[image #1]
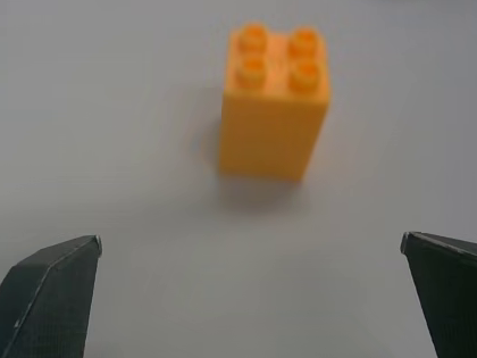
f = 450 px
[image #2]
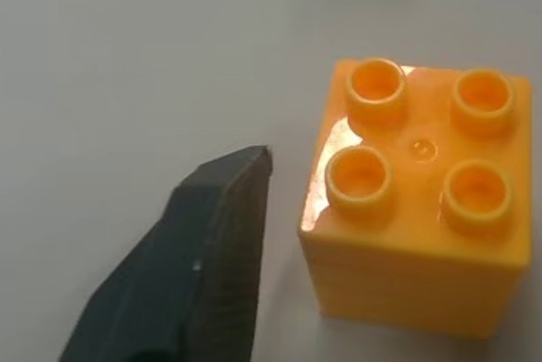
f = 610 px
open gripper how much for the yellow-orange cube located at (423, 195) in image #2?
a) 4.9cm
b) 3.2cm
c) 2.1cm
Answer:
b
